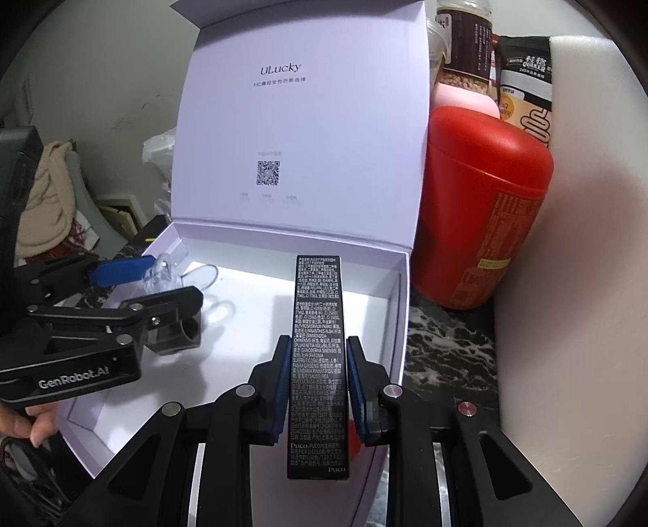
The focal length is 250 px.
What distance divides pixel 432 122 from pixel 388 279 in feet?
0.40

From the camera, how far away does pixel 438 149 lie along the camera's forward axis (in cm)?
13.1

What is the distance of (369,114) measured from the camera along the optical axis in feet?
0.47

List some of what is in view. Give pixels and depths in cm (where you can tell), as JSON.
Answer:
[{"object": "oat bag", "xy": [522, 77]}, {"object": "long black Puco carton", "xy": [317, 344], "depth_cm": 11.2}, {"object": "white foam slab", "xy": [575, 243]}, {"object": "red canister", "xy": [486, 202], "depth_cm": 12.0}]

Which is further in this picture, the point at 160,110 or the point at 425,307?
the point at 160,110

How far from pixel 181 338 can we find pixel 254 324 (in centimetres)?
6.2

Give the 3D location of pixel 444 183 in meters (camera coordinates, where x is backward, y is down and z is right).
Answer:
(-0.138, -0.060, 0.080)

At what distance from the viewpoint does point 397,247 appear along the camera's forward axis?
0.556 feet

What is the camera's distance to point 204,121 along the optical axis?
0.17m

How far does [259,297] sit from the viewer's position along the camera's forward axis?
0.22 meters

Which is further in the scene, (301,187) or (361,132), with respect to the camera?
(301,187)

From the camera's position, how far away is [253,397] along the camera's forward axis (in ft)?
0.24

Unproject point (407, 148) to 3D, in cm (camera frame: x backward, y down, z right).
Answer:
(-14.4, -8.5, 5.9)

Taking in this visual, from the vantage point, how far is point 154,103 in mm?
372

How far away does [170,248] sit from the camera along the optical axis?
219 millimetres

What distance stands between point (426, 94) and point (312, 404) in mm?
196

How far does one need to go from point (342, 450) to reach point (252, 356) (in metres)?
0.12

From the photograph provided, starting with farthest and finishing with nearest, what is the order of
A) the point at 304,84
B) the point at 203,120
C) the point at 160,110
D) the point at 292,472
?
the point at 160,110 > the point at 203,120 > the point at 304,84 > the point at 292,472
